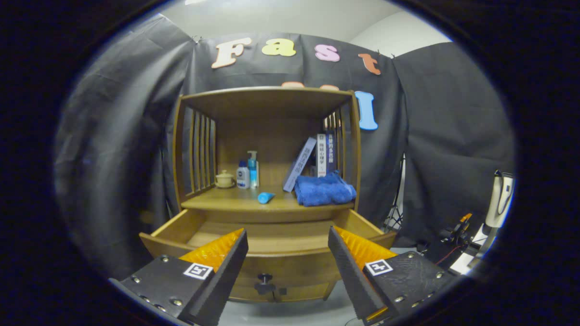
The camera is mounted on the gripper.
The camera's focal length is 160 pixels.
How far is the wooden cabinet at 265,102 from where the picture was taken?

50.4 centimetres

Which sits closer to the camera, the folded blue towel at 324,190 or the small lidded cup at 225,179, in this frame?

the folded blue towel

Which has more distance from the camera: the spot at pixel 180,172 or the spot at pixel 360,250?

the spot at pixel 180,172

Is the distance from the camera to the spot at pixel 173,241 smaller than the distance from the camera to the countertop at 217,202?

yes

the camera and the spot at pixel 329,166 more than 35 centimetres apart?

yes

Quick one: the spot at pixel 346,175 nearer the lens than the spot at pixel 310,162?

yes

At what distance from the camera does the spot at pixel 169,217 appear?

67.3 centimetres

